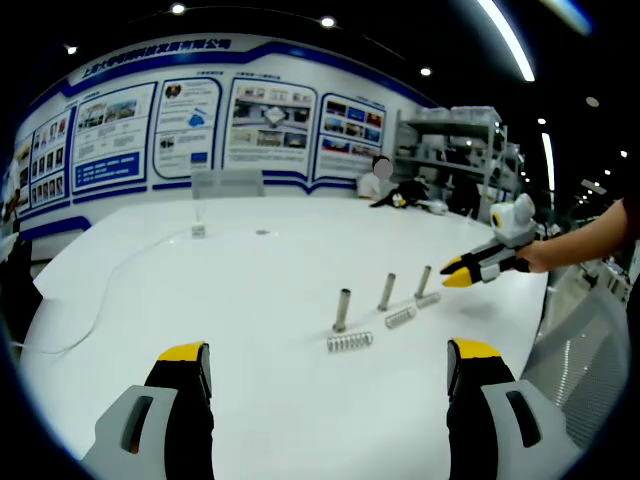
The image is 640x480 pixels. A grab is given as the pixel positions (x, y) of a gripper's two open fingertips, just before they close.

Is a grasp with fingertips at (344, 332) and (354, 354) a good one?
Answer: No

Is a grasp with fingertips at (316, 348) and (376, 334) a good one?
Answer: Yes

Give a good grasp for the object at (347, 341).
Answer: [[312, 344], [382, 339]]

